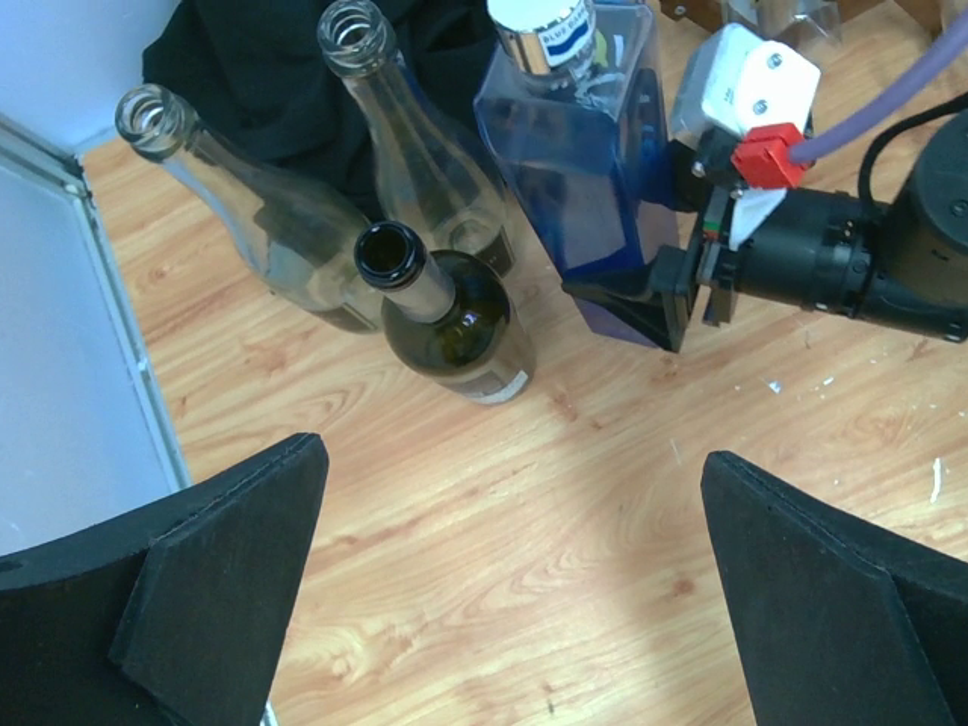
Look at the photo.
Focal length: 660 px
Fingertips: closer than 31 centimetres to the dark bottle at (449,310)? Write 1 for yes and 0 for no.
1
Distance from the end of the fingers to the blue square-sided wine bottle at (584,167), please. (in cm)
14.7 centimetres.
